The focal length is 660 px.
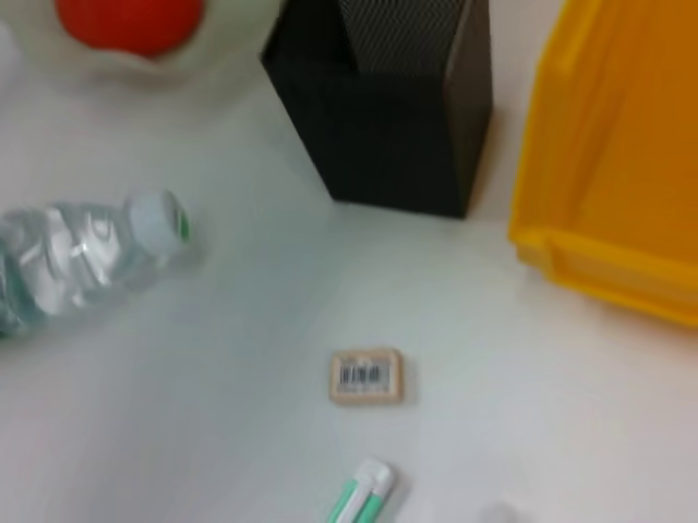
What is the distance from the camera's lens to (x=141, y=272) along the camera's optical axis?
35.0cm

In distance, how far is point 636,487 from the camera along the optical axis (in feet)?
0.834

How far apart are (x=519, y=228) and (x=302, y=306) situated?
12.0 cm

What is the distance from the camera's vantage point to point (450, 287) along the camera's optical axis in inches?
12.10

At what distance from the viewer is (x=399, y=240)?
324 mm

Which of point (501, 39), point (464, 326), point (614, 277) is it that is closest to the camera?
point (614, 277)

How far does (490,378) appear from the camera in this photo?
0.935 ft

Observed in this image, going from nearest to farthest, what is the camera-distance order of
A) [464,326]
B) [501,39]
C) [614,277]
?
[614,277]
[464,326]
[501,39]

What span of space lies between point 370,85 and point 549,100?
0.064m

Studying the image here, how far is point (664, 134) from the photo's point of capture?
1.028 feet

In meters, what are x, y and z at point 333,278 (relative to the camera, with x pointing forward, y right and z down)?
(0.324, -0.011, 0.008)

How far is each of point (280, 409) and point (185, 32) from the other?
0.240m

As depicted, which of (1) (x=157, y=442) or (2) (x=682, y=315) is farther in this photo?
(1) (x=157, y=442)

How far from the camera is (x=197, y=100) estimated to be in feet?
1.296

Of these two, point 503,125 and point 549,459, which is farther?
point 503,125

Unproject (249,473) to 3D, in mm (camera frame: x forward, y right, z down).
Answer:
(292, -47, 93)

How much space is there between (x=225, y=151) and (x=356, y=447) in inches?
7.22

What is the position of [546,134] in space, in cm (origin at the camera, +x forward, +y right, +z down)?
(22.5, 6.5, -4.4)

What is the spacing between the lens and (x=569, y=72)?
0.211 m

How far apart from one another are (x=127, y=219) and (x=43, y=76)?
0.180 metres

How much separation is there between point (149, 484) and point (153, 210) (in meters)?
0.125

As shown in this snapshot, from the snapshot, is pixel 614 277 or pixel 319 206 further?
pixel 319 206

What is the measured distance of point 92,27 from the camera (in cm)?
38.3
